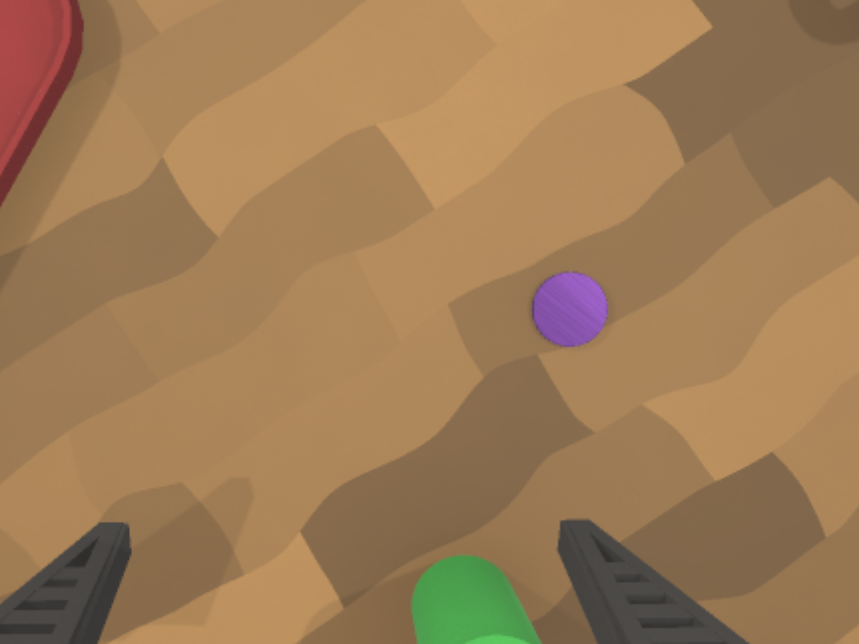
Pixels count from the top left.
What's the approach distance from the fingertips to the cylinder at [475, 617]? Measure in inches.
1.9 inches.
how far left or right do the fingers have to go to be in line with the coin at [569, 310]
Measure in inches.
Right 2.7 inches.
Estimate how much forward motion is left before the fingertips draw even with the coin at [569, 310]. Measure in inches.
4.2 inches.
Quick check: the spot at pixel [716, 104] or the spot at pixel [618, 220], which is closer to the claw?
The spot at pixel [618, 220].
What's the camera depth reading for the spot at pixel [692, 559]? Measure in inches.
9.5 inches.
